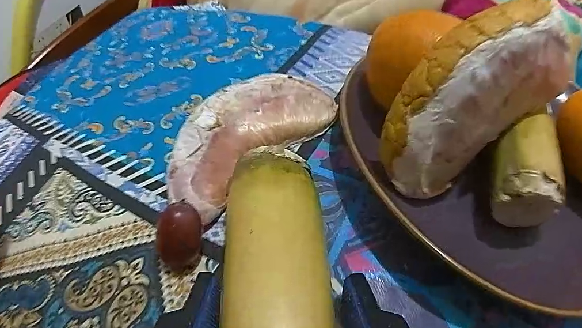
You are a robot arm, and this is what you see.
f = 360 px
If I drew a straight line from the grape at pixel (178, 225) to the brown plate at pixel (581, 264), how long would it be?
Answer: About 0.174 m
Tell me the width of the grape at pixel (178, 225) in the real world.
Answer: About 0.017 m
